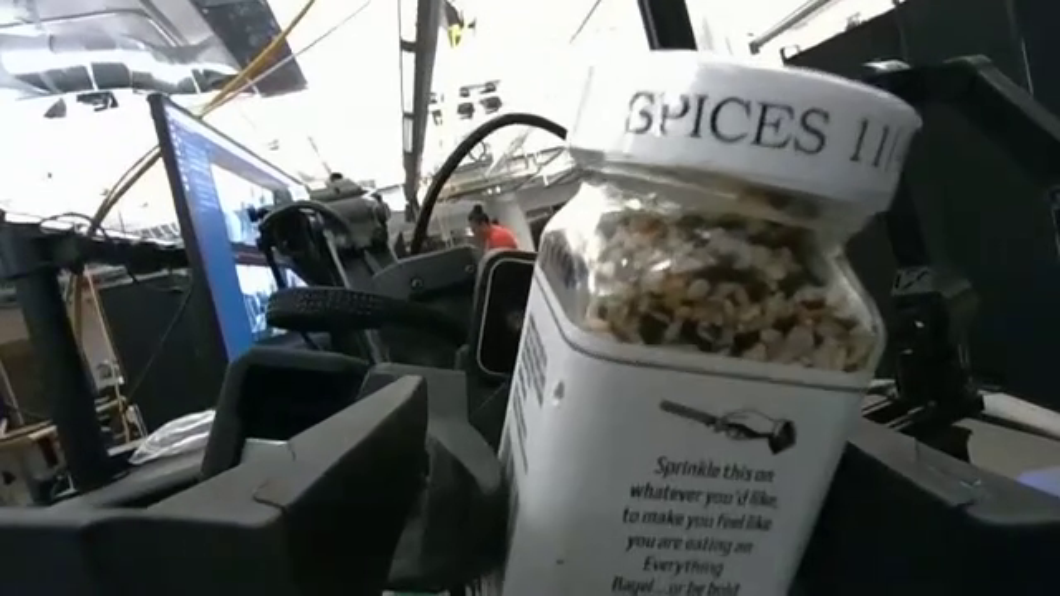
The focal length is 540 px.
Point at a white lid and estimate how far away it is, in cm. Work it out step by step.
Pixel: (792, 129)
Edge pixels: (735, 176), (756, 66)
Apparent span = sqrt((756 - 735)^2 + (176 - 66)^2) = 112 px
Real span ≈ 1.2 cm
Depth = focal length * real span / apparent span = 540 * 1.2 / 112 = 5.8 cm
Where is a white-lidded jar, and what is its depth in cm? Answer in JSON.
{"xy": [701, 346], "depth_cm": 6.4}
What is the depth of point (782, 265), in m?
0.064
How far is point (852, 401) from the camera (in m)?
0.066
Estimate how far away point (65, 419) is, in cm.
73.8
